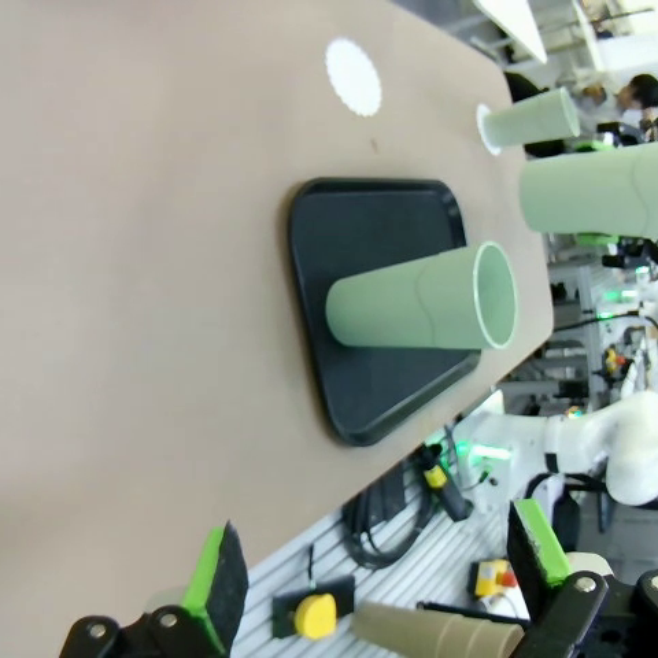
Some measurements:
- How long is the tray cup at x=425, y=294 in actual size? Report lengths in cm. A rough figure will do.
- About 18 cm, I think.
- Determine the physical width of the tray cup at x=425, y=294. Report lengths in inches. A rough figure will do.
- Somewhere near 3 in.
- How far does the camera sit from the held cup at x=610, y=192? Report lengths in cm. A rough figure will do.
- 35 cm from the camera.
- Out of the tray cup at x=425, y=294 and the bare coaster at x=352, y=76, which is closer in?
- The tray cup is closer.
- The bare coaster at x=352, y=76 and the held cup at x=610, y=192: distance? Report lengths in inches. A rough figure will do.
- I get 13 in.
